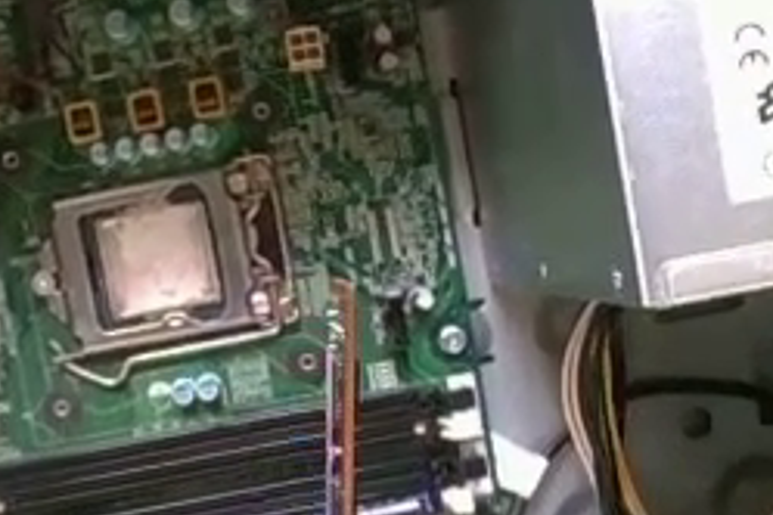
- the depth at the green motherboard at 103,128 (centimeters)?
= 36.0
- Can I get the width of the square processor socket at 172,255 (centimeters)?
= 4.7
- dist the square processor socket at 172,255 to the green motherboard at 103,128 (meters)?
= 0.042
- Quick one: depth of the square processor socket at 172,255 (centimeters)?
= 35.9
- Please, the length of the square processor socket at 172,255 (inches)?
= 2.7
